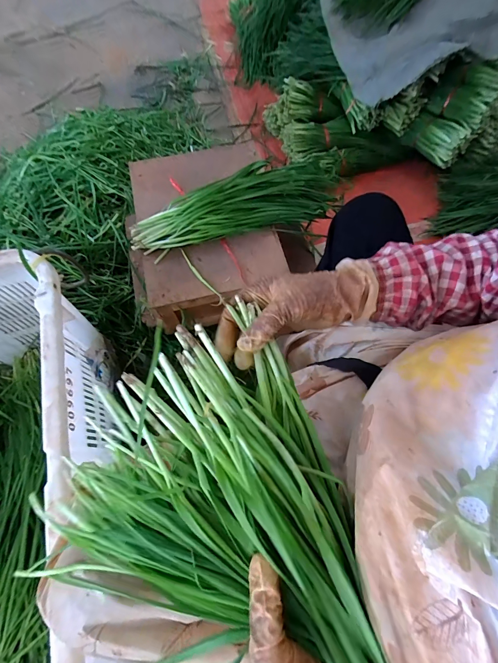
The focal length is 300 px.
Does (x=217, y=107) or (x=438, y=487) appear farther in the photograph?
(x=217, y=107)

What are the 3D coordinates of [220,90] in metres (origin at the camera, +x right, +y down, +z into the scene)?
(-0.108, -0.903, 1.131)

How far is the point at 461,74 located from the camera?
820 mm

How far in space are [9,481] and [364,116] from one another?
1.225 meters

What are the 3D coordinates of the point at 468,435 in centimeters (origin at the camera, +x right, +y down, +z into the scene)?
(13.4, 6.4, 18.4)

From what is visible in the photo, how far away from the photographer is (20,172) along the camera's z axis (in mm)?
777

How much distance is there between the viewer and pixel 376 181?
3.074 feet

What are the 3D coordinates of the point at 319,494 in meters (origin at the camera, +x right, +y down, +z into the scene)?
(0.052, 0.121, 0.223)

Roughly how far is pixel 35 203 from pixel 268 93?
839 millimetres

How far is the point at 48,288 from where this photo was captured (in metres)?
0.442

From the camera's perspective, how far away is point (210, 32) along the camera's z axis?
1276mm

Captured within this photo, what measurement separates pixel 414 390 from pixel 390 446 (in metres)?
0.055

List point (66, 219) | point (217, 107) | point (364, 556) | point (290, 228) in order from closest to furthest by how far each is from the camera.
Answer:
1. point (364, 556)
2. point (290, 228)
3. point (66, 219)
4. point (217, 107)

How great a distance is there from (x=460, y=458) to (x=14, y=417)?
72.7 cm

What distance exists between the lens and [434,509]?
0.165 meters

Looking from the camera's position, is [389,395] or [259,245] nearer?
[389,395]

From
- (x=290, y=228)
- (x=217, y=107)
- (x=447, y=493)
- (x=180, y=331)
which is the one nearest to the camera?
(x=447, y=493)

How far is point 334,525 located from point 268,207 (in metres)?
0.533

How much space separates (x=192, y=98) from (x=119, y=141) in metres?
0.472

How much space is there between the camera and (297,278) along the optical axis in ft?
0.920

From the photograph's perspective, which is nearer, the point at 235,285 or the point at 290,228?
the point at 235,285

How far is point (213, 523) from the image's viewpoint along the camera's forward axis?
235mm

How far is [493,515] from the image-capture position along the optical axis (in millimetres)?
150
